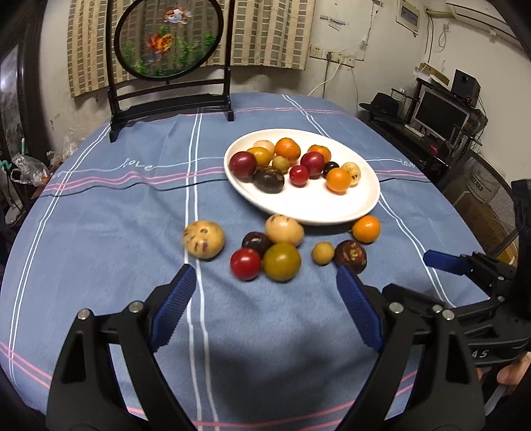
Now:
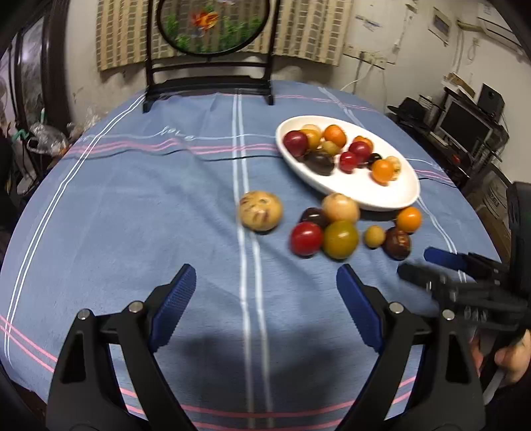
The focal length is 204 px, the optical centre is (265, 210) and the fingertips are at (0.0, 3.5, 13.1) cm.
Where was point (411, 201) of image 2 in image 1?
[369, 209]
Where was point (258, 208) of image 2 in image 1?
[198, 238]
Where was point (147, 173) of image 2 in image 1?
[110, 209]
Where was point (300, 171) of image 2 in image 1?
[245, 194]
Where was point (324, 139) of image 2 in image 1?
[275, 154]
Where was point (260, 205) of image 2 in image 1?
[200, 235]
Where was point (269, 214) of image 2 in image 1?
[208, 244]
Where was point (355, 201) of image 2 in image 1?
[297, 220]
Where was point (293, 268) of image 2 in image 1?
[235, 292]
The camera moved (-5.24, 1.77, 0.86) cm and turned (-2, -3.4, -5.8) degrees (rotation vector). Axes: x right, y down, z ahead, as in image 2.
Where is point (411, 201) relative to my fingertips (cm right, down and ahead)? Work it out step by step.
In image 1: (369, 209)
Lens distortion: too large to triangulate
Depth by eye: about 22.9 cm
Right of the camera: about 20.2 cm
Down from the camera: about -1.3 cm
From the fingertips = (right, down, depth) - fingertips = (20.2, -1.3, 22.9) - (0.0, 3.5, 13.1) = (20.2, -4.8, 9.8) cm
Is that point where the fingertips would close? no
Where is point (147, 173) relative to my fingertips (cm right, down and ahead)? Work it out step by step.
In image 1: (110, 209)
Lens distortion: too large to triangulate
Depth by eye: about 24.3 cm
Right of the camera: about -16.0 cm
Down from the camera: about -5.1 cm
From the fingertips = (right, down, depth) - fingertips = (-16.0, -5.1, 24.3) - (0.0, 3.5, 13.1) = (-16.0, -8.6, 11.2) cm
Is that point where the fingertips would close? no
